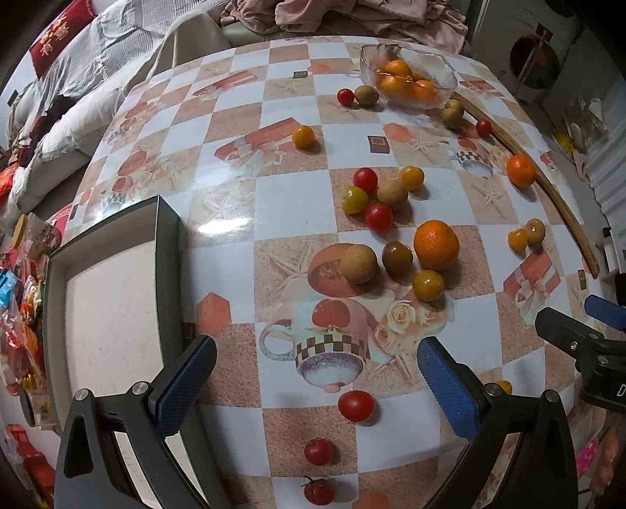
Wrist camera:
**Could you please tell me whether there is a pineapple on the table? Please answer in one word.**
No

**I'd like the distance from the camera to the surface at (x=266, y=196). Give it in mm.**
about 200 mm

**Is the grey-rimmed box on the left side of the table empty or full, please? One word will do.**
Empty

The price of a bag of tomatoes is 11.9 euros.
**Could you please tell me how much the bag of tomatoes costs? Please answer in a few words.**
11.9 euros

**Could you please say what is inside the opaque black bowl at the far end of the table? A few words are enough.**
The bowl is clear and holds orange fruit.

